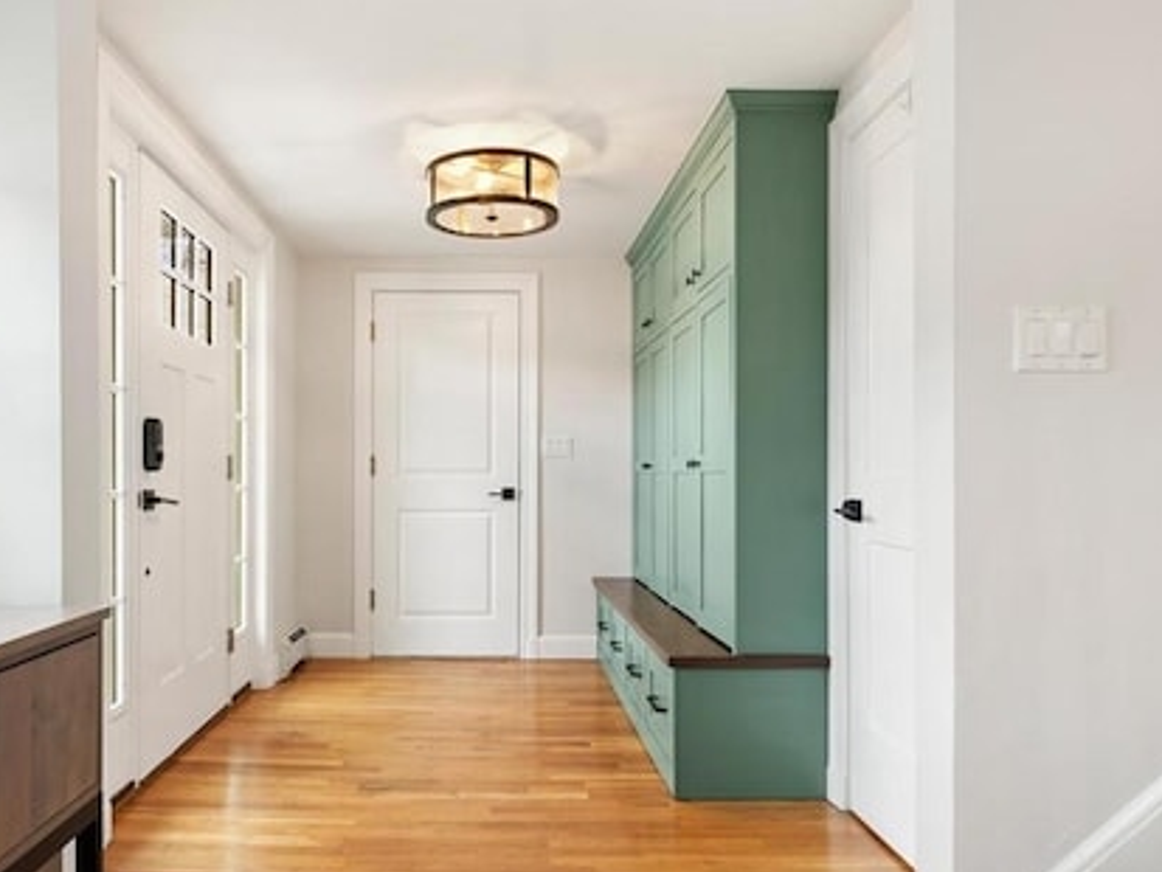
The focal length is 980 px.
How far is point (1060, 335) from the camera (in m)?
1.730
